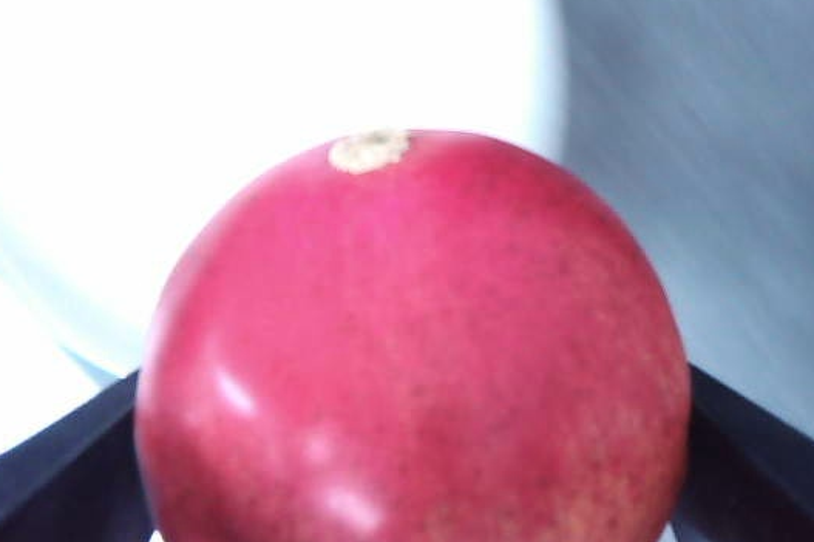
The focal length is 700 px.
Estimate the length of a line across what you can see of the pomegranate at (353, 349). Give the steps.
True size: about 6.9 cm
Edge pixels: (149, 349), (683, 349)
Size in the image = 683 - 149 = 534 px
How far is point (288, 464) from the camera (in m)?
0.074
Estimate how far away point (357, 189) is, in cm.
8.8
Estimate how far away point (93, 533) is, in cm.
7.9
